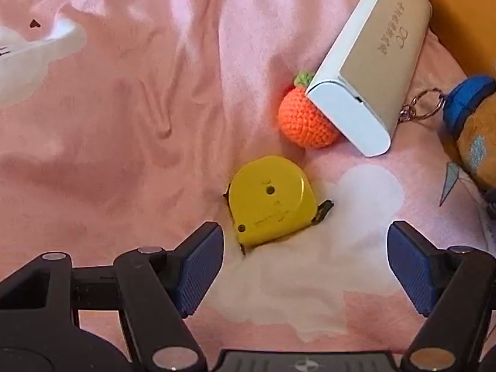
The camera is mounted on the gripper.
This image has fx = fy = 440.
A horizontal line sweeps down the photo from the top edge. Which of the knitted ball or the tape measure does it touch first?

the knitted ball

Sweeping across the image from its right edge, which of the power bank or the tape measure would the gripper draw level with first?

the power bank

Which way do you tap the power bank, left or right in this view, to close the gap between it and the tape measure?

left

